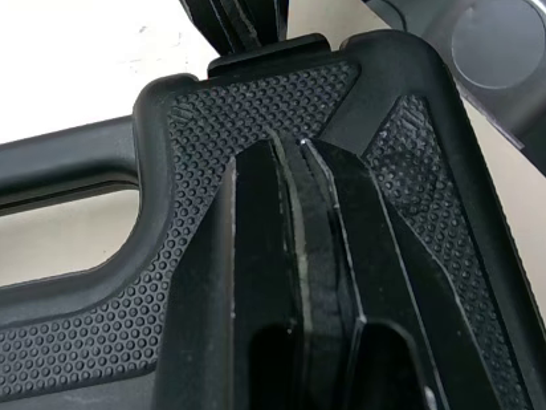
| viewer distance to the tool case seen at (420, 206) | 10.0 cm. |
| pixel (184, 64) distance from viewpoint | 18.3 cm. |
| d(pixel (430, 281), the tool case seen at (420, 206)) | 4.0 cm. |
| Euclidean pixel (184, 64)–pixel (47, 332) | 11.4 cm. |
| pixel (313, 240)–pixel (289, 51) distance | 6.4 cm. |
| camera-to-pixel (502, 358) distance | 9.3 cm. |
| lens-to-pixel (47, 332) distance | 9.6 cm. |
